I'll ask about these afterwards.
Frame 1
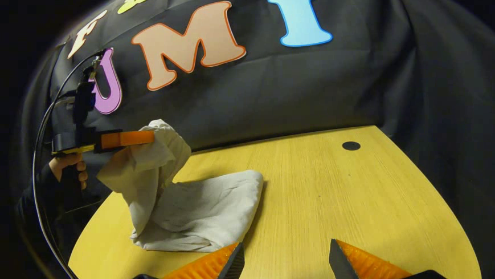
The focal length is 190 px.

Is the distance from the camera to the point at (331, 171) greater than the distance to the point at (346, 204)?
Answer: yes
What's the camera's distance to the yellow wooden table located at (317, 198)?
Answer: 33.1 centimetres
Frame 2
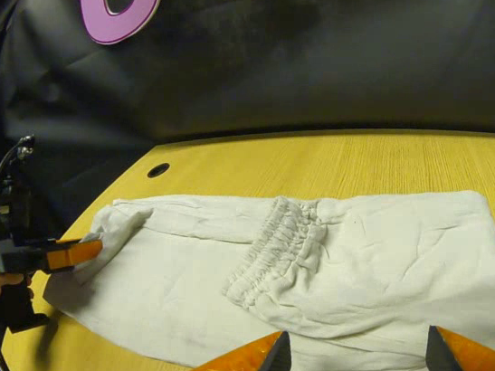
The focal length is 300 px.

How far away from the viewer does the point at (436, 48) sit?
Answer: 35.2 centimetres
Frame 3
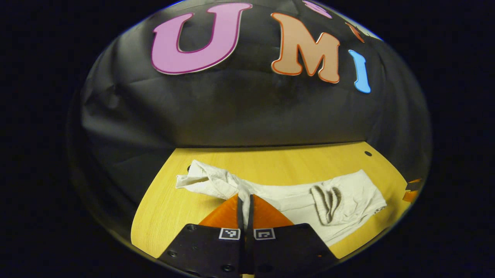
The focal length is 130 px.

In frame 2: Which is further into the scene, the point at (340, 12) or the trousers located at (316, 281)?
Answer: the point at (340, 12)
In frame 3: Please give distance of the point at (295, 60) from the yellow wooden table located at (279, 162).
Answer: 38.3 centimetres
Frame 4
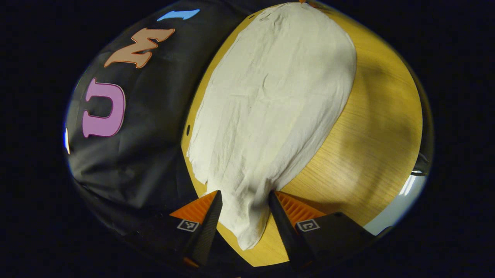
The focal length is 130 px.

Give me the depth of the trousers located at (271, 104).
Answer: 16.0 centimetres
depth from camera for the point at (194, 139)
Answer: 40.0 centimetres
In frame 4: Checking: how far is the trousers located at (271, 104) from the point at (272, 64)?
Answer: 8.6 centimetres
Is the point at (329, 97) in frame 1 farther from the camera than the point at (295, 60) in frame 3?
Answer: yes
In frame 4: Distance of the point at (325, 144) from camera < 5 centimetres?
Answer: no
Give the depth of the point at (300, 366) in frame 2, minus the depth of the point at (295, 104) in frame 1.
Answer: -39.2 centimetres
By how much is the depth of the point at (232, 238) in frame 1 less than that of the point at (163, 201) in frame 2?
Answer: 26.7 centimetres
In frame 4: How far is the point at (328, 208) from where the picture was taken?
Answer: 8.8 centimetres
